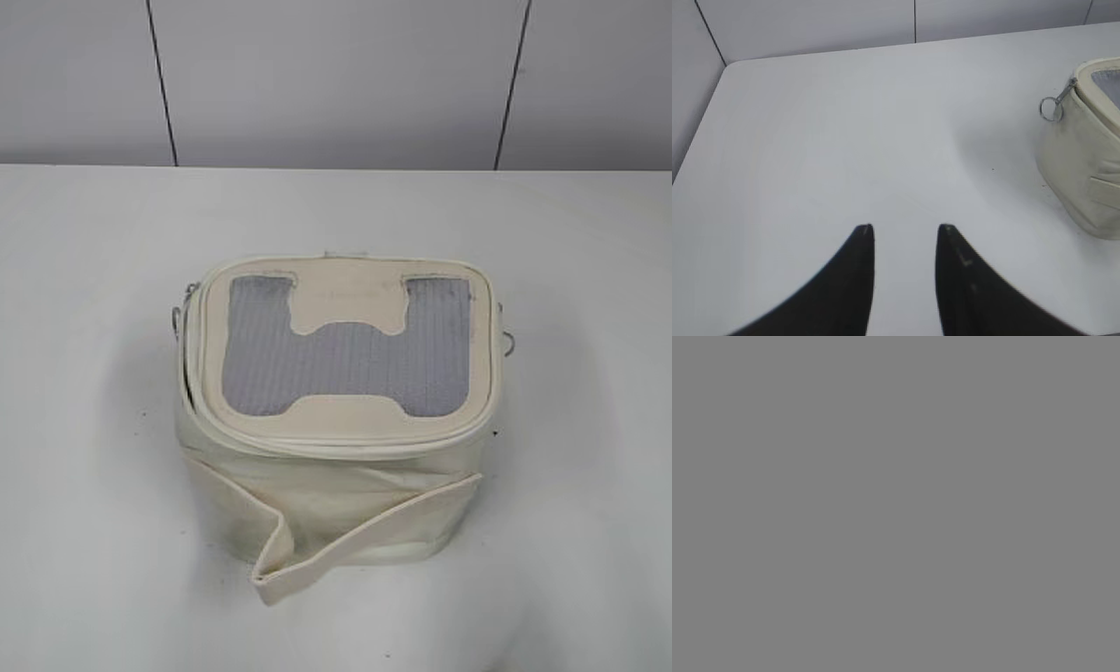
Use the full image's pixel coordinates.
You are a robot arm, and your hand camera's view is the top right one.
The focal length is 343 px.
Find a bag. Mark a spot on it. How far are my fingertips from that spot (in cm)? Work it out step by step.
Where the fingertips would meet: at (903, 258), depth ~ 12.0 cm
Bag: at (1085, 161), depth ~ 35.0 cm
Forward = object depth - fingertip depth = 35.0 - 12.0 = 23.0 cm
Right of the fingertips ~ 18.8 cm
Down from the fingertips ~ -3.1 cm
Distance = sqrt(forward**2 + right**2 + down**2) = sqrt(23.0**2 + 18.8**2 + (-3.1)**2) = 29.9 cm
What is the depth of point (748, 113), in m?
0.567
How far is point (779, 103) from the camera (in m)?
0.582
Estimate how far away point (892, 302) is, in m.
0.348
